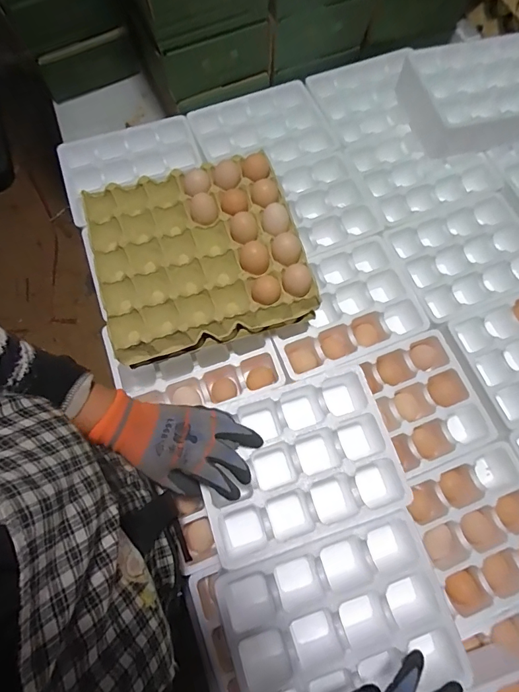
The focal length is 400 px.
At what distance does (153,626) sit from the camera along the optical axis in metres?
0.28

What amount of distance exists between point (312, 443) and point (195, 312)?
9.86 inches

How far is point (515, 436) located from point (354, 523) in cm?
29.4

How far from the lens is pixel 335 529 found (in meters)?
0.47

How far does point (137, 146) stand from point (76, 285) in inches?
36.67

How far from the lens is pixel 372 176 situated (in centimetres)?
71.9

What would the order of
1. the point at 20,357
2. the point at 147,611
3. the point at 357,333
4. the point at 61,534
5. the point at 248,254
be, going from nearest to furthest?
the point at 61,534 → the point at 147,611 → the point at 20,357 → the point at 248,254 → the point at 357,333

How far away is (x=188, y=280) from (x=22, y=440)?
1.244ft

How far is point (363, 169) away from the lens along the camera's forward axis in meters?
0.72

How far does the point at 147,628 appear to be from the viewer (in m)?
0.28

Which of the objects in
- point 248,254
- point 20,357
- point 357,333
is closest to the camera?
point 20,357

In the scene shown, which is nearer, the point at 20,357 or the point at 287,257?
the point at 20,357

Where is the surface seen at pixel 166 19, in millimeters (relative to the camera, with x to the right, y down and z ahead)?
(-146, -509, 625)

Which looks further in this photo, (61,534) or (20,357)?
(20,357)

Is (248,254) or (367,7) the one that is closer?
(248,254)

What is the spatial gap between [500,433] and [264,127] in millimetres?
660

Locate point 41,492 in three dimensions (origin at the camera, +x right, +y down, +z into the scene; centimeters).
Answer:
(-12.7, 8.6, 23.4)

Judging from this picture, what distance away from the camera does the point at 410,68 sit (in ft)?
2.34

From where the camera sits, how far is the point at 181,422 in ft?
1.46

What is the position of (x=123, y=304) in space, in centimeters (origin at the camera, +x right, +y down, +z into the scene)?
(-19.9, -6.1, 58.5)

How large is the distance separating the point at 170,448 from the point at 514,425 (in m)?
0.50

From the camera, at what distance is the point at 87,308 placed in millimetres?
1511

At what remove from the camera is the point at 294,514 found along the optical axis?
0.53 metres
